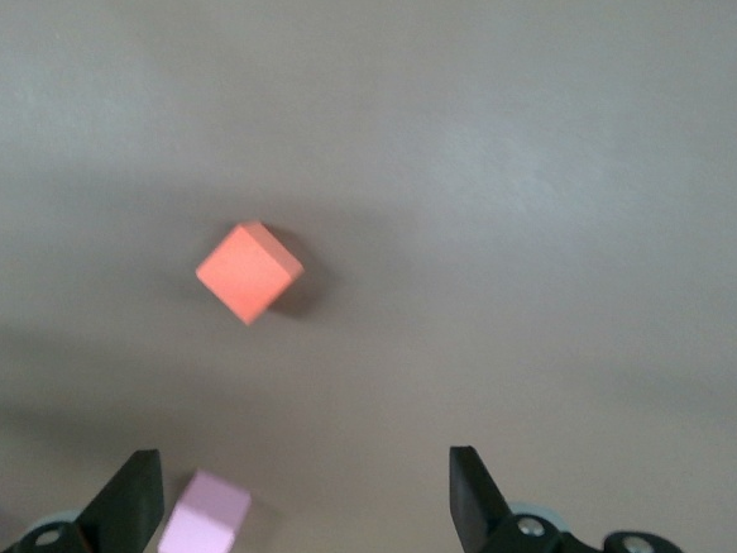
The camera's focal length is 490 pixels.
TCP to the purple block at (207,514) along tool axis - 28.6 centimetres
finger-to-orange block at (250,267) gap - 26.2 centimetres
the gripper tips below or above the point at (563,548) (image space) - above
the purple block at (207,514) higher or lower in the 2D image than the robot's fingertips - lower
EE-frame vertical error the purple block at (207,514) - 20.6 centimetres down
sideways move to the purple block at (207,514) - 11.4 centimetres to the left
